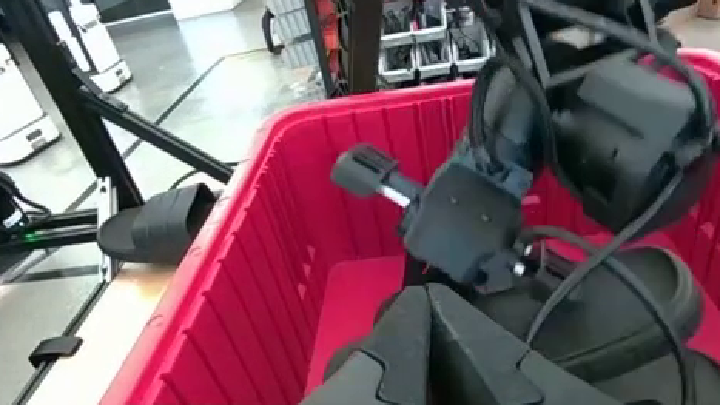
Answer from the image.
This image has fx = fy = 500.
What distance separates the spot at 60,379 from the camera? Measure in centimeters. About 55.5 centimeters
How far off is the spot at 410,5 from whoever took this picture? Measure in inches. About 85.0 inches
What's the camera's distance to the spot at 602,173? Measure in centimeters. About 24.5 centimeters
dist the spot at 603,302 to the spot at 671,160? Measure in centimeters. About 13.1 centimeters
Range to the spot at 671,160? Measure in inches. About 9.1 inches
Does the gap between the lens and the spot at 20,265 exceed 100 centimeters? Yes
